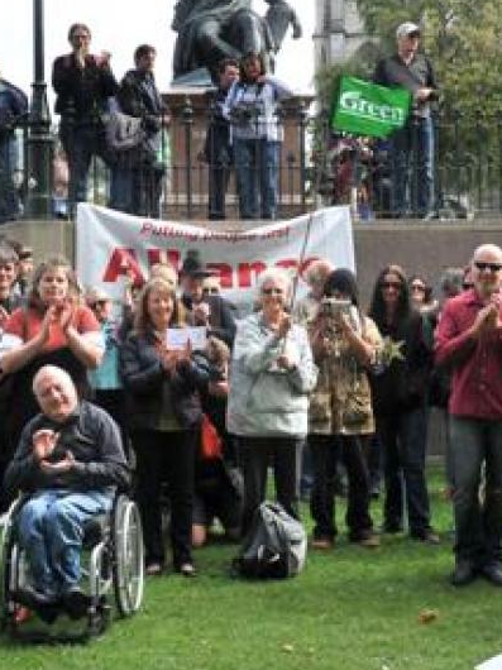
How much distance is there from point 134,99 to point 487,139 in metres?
5.48

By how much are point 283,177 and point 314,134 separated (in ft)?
3.05

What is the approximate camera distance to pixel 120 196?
1428 cm

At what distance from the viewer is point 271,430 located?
30.5ft

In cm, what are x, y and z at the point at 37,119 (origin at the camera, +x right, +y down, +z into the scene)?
(-195, -196, 1405)

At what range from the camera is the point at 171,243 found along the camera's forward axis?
43.1ft

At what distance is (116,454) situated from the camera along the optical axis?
8.04m

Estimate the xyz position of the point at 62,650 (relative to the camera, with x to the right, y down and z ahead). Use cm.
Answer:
(-89, 149, 733)

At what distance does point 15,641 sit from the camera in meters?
7.54

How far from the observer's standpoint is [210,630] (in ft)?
25.4

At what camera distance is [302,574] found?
29.6 ft

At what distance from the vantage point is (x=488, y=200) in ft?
51.7

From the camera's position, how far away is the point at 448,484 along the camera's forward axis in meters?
11.1

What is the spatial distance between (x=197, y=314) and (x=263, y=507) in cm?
191

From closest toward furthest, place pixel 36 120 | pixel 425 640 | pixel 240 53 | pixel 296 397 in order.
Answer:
pixel 425 640, pixel 296 397, pixel 36 120, pixel 240 53

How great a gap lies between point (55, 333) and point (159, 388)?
692mm

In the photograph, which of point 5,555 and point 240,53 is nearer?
point 5,555

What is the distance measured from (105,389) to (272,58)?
24.3 feet

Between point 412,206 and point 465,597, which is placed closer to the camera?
point 465,597

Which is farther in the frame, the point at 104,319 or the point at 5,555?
the point at 104,319

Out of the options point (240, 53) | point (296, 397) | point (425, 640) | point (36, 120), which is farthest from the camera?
point (240, 53)

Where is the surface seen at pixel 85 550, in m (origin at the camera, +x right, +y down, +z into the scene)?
(-0.82, 1.07, 7.71)

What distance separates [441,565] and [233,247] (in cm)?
470
